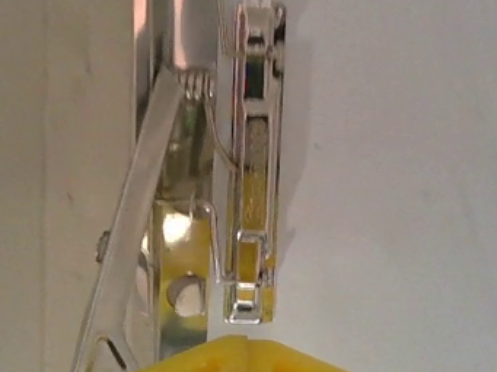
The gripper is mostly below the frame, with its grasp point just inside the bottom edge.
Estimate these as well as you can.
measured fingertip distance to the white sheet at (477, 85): 8.1 cm.
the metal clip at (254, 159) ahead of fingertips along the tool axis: 4.5 cm.
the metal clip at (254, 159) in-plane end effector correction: Right by 0.1 cm, then up by 1.6 cm.
